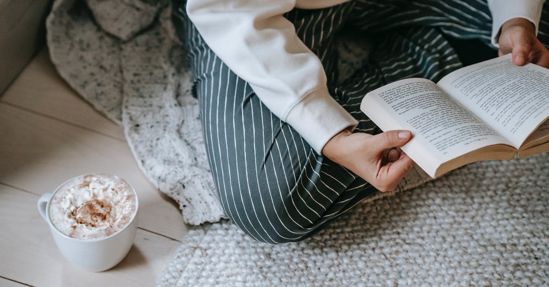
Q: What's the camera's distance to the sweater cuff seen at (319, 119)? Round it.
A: 33 inches
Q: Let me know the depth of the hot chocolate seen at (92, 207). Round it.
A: 33 inches
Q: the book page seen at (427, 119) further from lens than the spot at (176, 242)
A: no
